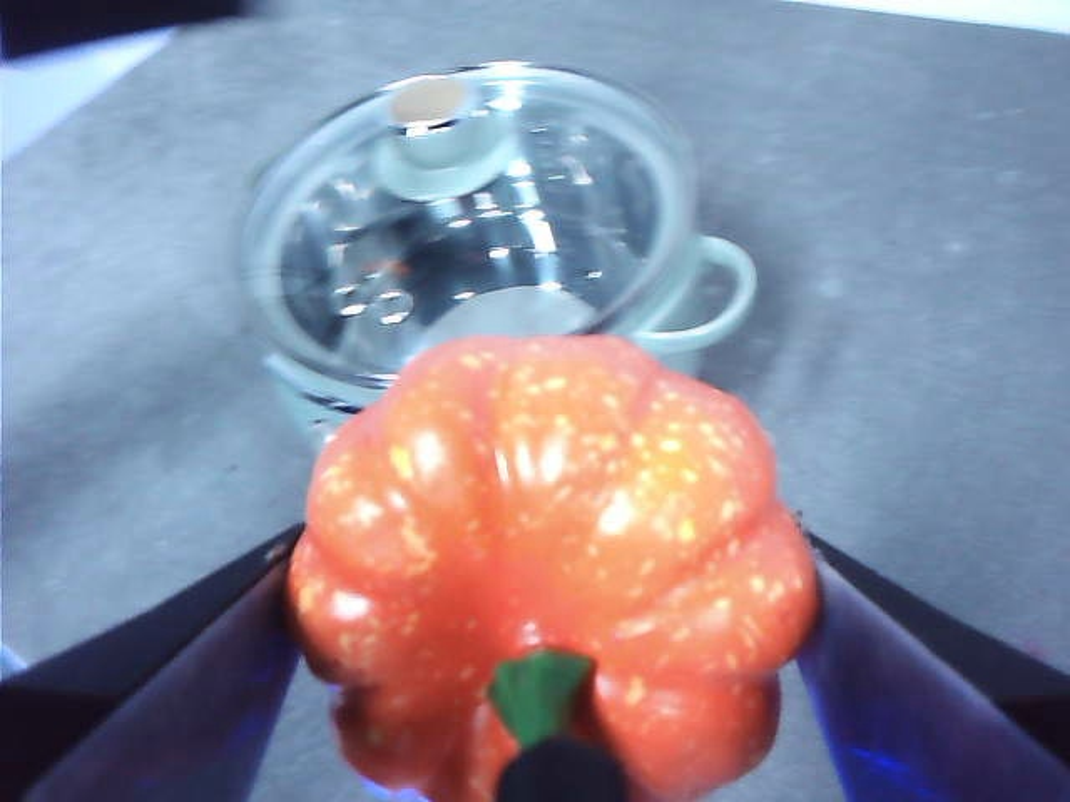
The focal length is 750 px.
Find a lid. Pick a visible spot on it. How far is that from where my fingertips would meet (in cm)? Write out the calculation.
Where the fingertips would meet: pixel (547, 543), depth: about 13.4 cm
Lid: pixel (385, 243), depth: about 49.1 cm
Forward = object depth - fingertip depth = 49.1 - 13.4 = 35.7 cm
Right of the fingertips: about -10.6 cm
Down from the fingertips: about -12.7 cm
Straight-line distance = sqrt(forward^2 + right^2 + down^2) = sqrt(35.7^2 + (-10.6)^2 + (-12.7)^2) = 39.3 cm
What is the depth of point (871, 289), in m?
0.498
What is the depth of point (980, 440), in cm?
42.2
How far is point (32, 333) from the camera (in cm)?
59.5
